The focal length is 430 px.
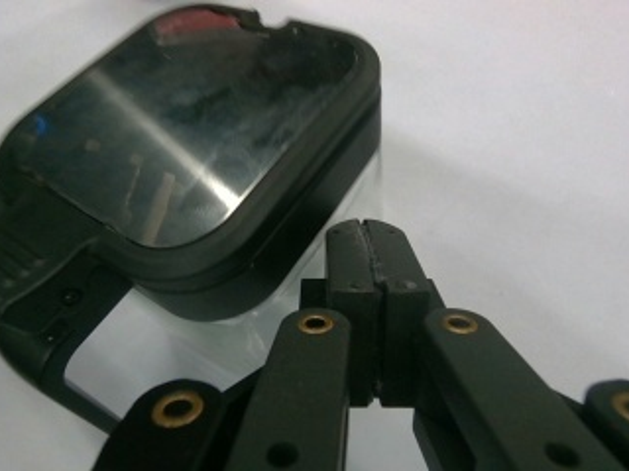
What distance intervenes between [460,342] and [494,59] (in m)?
0.19

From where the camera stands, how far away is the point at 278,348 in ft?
0.22

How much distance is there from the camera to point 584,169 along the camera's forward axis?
165 mm

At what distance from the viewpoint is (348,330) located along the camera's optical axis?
0.229ft

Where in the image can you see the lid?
(177, 138)

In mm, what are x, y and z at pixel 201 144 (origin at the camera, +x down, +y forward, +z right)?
(-20, 93, -24)

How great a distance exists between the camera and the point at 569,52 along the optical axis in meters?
0.21

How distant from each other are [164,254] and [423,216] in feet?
0.37

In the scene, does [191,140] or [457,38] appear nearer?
[191,140]

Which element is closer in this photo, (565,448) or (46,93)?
(565,448)

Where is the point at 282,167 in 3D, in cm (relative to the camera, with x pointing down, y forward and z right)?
(-1.4, 8.9, -0.7)

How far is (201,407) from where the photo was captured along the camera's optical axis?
2.25 inches

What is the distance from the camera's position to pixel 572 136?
6.92 inches

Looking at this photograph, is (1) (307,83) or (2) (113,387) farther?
(2) (113,387)

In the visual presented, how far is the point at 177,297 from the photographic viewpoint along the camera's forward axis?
0.291ft

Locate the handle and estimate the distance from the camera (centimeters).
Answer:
(50, 324), 8.8 centimeters

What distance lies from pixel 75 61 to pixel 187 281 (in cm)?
27.2

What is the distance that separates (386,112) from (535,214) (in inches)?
3.33

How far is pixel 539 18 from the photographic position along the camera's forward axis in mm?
224
